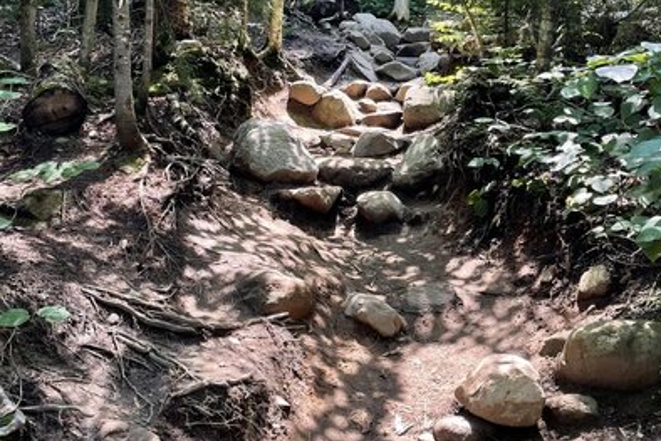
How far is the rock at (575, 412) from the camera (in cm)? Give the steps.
Edges: (544, 410), (599, 410)
Actual size ≈ 33.1 cm
Size in pixels = 599 − 544 = 55 px
Focal length ≈ 620 px
Depth = focal length × actual size / size in pixels = 620 × 33.1 / 55 = 373.1 cm
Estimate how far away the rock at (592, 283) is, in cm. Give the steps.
Edges: (594, 265), (594, 301)
Actual size ≈ 25.9 cm
Size in pixels = 301 − 265 = 36 px
Depth = focal length × actual size / size in pixels = 620 × 25.9 / 36 = 446.1 cm
